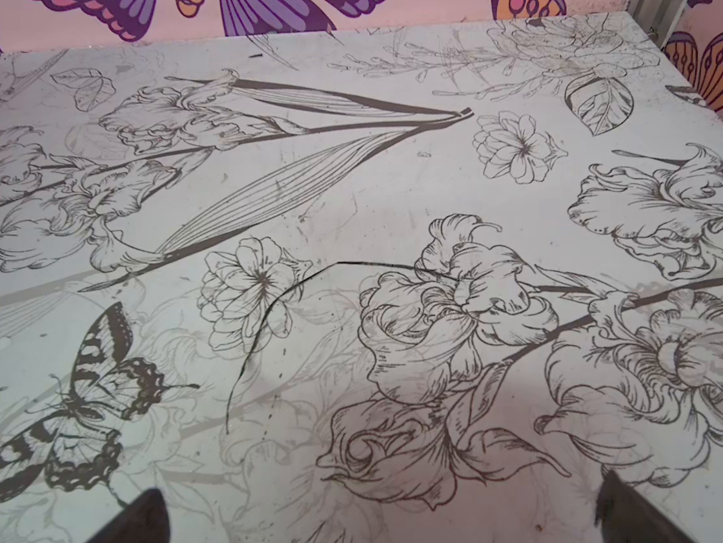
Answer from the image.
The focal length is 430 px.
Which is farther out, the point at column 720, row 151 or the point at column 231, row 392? The point at column 720, row 151
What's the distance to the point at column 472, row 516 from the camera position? Approximately 15.5 centimetres
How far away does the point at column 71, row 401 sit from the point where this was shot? Approximately 19.0 centimetres
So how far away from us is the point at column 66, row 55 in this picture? Approximately 36.2 centimetres
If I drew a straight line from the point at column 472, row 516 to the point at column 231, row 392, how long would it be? Approximately 10.5 centimetres
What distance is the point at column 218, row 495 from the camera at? Approximately 16.5 centimetres
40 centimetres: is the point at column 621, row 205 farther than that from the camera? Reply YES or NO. NO
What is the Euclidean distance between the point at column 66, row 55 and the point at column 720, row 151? Approximately 47.8 centimetres
